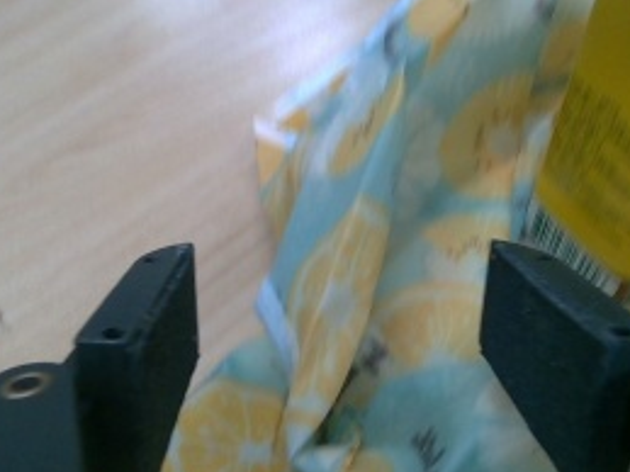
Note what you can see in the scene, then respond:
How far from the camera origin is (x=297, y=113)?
237mm

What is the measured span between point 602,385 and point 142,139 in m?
0.230

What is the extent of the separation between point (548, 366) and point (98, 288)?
0.174 m

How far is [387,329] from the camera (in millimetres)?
166

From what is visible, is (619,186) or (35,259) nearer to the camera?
(619,186)

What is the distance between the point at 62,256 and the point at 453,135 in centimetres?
16.4

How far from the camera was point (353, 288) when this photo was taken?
13.7 cm

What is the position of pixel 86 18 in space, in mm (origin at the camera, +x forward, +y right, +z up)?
(326, -143, 136)

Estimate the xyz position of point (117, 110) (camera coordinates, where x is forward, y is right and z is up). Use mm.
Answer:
(268, -102, 64)

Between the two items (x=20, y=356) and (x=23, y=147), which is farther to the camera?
(x=23, y=147)

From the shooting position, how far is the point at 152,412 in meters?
0.075

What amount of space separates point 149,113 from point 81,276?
9.5cm

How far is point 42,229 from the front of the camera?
228mm

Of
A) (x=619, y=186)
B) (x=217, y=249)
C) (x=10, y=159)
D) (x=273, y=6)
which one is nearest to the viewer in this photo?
(x=619, y=186)

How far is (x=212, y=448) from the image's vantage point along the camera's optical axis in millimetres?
151

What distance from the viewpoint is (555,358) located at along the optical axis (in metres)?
0.080

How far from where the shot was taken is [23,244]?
0.225 m

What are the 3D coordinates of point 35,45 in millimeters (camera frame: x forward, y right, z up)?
(318, -172, 118)

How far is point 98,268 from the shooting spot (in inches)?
8.33

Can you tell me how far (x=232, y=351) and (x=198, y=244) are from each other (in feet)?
0.185

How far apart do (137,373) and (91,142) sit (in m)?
0.217

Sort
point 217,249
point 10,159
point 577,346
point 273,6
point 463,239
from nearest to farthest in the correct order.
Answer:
point 577,346, point 463,239, point 217,249, point 10,159, point 273,6

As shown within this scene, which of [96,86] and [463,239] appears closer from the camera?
[463,239]
